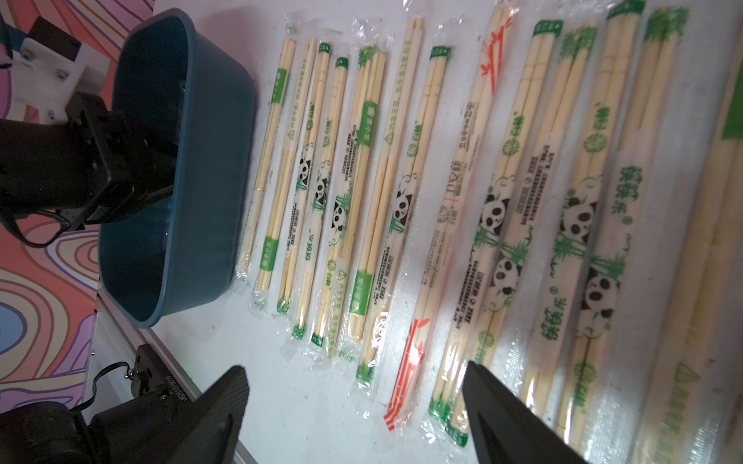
The fingertips will meet the teal storage box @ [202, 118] after a gripper-frame move of 13 cm to the left, 7 cm up and 16 cm forward.
